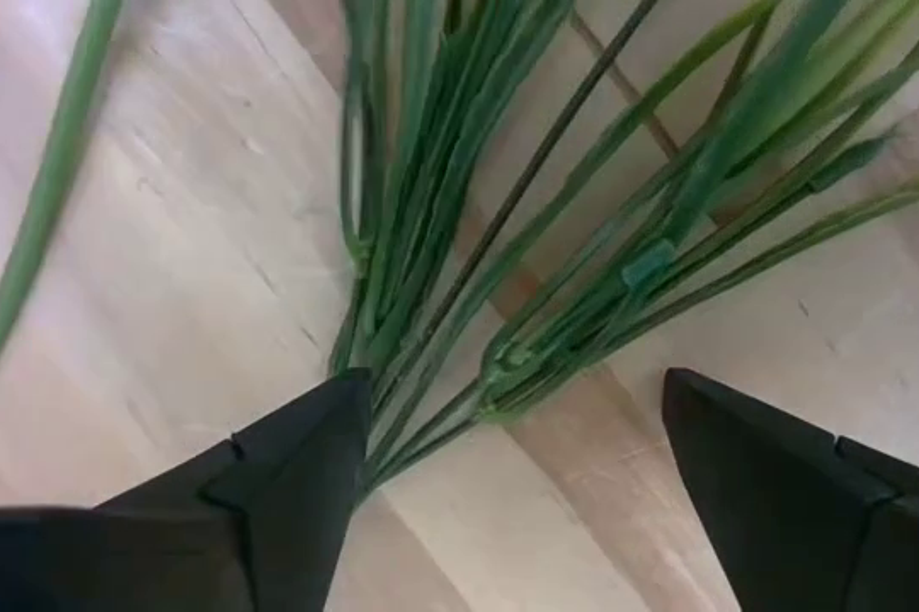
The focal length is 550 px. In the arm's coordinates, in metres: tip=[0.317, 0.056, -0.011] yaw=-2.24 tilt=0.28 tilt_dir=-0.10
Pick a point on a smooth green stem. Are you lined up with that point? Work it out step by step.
Smooth green stem: pixel (63, 152)
Where the gripper would land: (533, 389)
Error right in the image ≈ -0.102 m
Error up in the image ≈ 0.049 m
Image right, in the arm's axes = (cos(yaw), sin(yaw)) = (cos(-2.24), sin(-2.24)) = (-0.620, -0.784)
Image up, in the arm's axes = (-sin(yaw), cos(yaw)) = (0.784, -0.620)
Move = error right · image right + error up · image up = -0.102 · (-0.620, -0.784) + 0.049 · (0.784, -0.620) = (0.102, 0.050) m
New position = tip + move = (0.317, 0.056) + (0.102, 0.050) = (0.419, 0.106) m
Distance to move = √(0.102² + 0.050²) = 0.114 m
Lined up (within 0.02 m)? 0.114 ≥ 0.02, so no
